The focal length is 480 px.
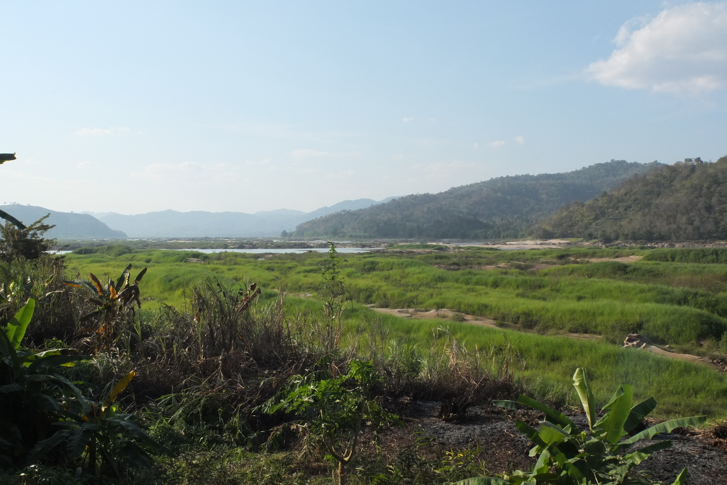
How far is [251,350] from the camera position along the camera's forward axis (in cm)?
473

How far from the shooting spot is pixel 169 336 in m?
5.11

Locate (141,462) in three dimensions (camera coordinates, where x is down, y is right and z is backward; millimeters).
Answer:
(1206, -1216, -2631)

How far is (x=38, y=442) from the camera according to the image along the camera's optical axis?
2.53 metres

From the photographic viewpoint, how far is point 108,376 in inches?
171

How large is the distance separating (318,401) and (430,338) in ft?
26.2

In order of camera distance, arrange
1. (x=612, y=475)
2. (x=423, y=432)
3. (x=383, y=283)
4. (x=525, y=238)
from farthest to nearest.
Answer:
(x=525, y=238) → (x=383, y=283) → (x=423, y=432) → (x=612, y=475)

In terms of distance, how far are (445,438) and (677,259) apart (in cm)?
3093

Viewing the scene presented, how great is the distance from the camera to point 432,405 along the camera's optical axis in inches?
178

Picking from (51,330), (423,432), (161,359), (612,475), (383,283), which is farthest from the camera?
(383,283)

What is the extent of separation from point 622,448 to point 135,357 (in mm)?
4247

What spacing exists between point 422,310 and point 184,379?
41.1 feet

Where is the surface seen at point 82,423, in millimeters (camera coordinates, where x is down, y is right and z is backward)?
(981, -1524, -2604)

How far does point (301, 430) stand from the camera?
3635 mm

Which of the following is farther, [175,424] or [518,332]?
[518,332]

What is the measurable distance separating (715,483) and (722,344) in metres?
10.1

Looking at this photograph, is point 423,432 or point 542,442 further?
point 423,432

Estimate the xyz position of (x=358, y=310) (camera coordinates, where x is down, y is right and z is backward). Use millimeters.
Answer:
(1993, -141, -14156)

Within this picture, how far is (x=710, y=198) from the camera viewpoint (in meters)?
46.9

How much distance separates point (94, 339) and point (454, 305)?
42.9 feet

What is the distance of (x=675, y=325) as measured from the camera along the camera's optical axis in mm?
12164

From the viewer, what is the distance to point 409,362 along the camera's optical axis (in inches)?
207

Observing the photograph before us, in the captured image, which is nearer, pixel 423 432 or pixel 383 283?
pixel 423 432
